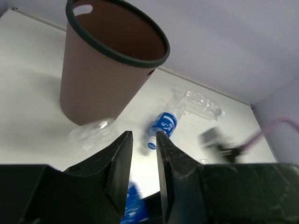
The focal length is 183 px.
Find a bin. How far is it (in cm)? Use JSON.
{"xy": [93, 79], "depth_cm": 31.8}
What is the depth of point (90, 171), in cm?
6.8
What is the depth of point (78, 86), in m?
0.344
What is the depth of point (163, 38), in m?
0.378
